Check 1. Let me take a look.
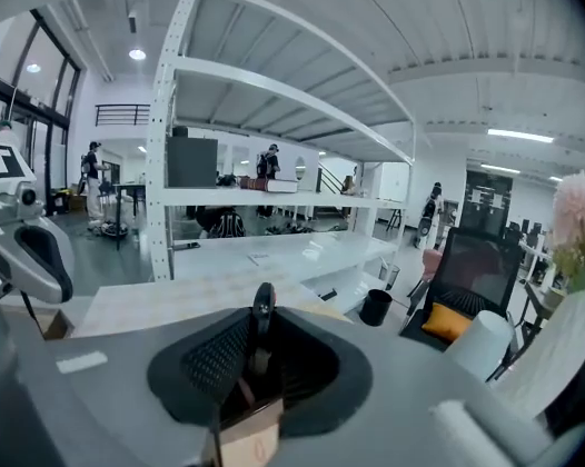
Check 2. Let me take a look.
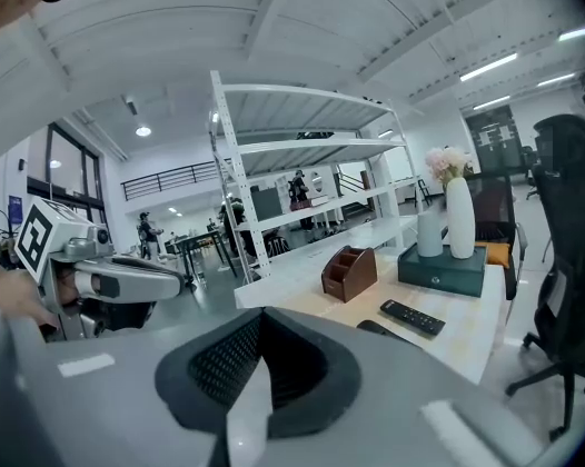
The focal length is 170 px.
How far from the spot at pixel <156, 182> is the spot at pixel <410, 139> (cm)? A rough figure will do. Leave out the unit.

871

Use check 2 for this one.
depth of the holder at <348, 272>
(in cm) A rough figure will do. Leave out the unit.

48

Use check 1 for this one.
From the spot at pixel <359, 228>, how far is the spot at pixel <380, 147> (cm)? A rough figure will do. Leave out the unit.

111

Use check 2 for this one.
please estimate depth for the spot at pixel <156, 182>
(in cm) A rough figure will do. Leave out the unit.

494

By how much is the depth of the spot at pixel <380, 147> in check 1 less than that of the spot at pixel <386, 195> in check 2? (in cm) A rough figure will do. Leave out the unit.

106

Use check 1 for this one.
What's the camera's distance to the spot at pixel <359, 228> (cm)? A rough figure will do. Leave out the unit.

205

